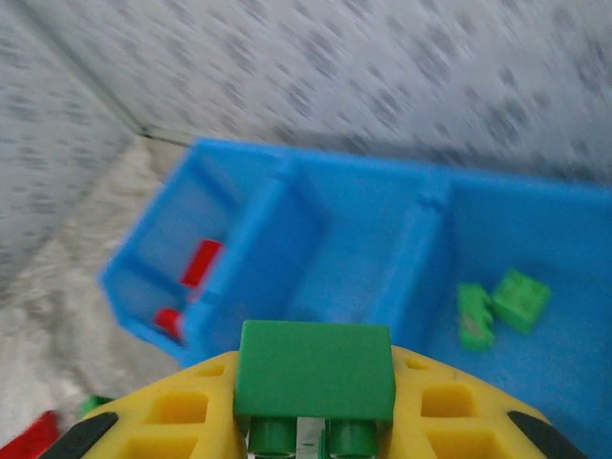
depth of pixel (527, 170)
Use a full sentence. Answer: The distance between the lens and pixel (527, 170) is 0.353 m.
Which is nearer to the camera, would you say: pixel (243, 302) or the green lego at (316, 371)? Use a full sentence. Answer: Of pixel (243, 302) and the green lego at (316, 371), the shallower in depth is the green lego at (316, 371).
Pixel (98, 397) closer than pixel (557, 357)? Answer: No
